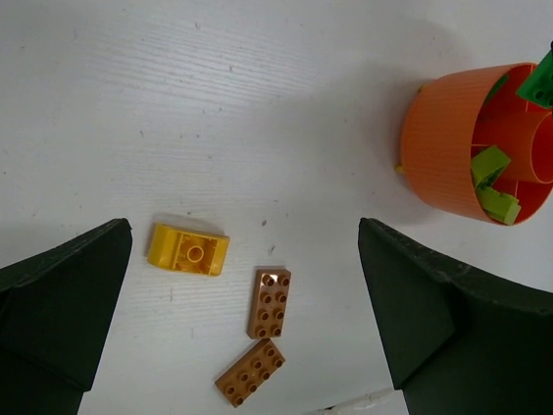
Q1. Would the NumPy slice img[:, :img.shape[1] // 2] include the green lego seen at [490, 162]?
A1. no

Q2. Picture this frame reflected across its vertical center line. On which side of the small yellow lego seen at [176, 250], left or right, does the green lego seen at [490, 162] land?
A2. left

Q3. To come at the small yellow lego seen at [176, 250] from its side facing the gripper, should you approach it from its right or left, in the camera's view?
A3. right

